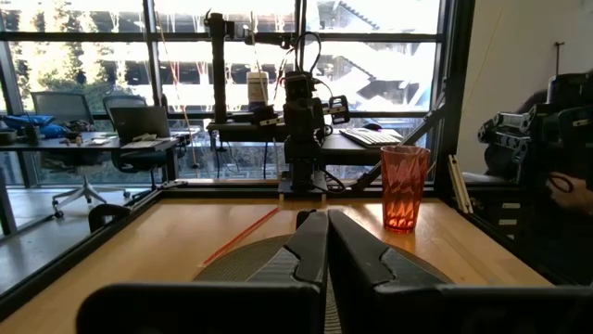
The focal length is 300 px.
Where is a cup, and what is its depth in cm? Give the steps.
Position in the image: (404, 159)
Edges: (405, 146), (405, 233)
Apparent span = 233 - 146 = 87 px
True span ~ 17.6 cm
Distance = focal length * true span / apparent span = 300 * 17.6 / 87 = 60.7 cm
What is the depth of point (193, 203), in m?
0.761
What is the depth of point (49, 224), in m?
2.894
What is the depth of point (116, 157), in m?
2.624
